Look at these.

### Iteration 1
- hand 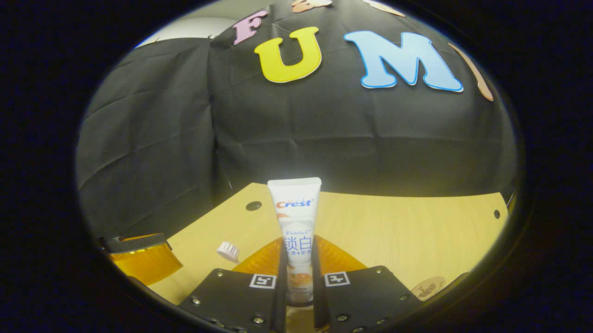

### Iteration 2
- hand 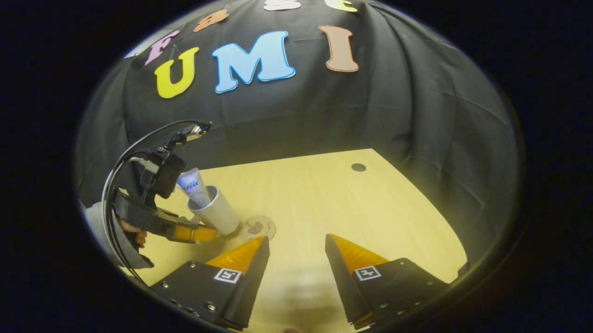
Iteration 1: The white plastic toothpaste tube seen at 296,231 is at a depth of 10.9 centimeters.

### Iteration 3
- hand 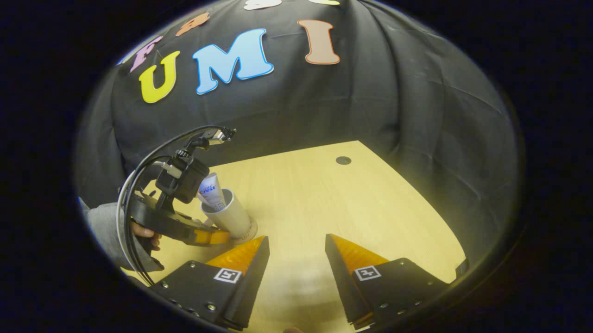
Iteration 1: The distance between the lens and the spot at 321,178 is 55.0 centimeters.
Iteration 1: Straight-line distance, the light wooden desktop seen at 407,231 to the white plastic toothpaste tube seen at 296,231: 29.2 centimeters.
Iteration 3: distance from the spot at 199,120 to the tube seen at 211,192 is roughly 53.2 centimeters
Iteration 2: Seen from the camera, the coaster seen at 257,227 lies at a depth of 31.5 centimeters.
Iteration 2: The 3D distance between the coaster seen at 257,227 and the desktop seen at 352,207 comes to 23.8 centimeters.
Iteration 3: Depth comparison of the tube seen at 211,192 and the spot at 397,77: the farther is the spot at 397,77.
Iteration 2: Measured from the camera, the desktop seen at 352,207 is 34.8 centimeters away.
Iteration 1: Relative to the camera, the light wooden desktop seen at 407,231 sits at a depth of 23.5 centimeters.
